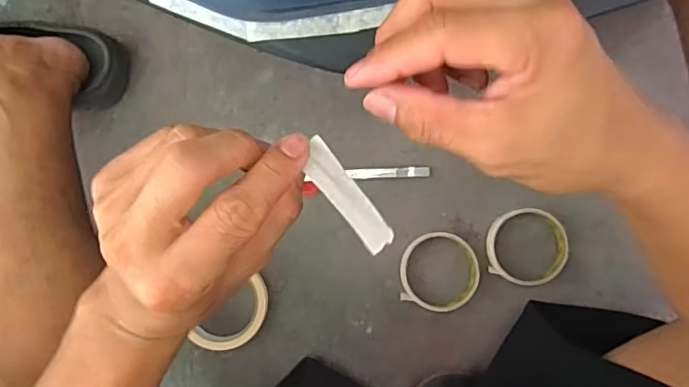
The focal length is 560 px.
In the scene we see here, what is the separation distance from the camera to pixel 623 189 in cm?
24.9

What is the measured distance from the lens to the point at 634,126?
0.786ft

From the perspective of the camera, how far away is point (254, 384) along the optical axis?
0.617 metres

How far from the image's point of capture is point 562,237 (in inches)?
24.45

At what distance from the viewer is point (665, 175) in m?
0.246

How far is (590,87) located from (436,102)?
6.1cm

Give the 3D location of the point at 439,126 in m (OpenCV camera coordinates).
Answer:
(0.041, -0.028, 0.240)

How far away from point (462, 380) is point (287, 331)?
19.5 cm

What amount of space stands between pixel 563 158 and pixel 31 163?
17.90 inches

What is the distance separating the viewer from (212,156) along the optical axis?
0.734ft

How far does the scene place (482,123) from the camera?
0.237 m

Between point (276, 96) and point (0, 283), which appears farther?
point (276, 96)

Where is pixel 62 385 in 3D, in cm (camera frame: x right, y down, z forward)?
(-14.5, 9.9, 28.9)

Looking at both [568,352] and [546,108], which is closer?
[546,108]

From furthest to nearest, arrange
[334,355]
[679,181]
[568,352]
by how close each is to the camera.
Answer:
[334,355] → [568,352] → [679,181]

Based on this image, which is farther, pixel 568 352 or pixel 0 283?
pixel 568 352

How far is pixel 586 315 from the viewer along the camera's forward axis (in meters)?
0.604

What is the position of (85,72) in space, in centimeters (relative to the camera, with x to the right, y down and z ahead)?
(-27.4, -12.9, 59.4)

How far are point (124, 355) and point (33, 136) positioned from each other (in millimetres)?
320

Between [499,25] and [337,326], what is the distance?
18.60 inches

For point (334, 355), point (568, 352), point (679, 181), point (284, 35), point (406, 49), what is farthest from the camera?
point (334, 355)

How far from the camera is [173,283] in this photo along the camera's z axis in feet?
0.742

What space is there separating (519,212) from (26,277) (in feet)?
1.588
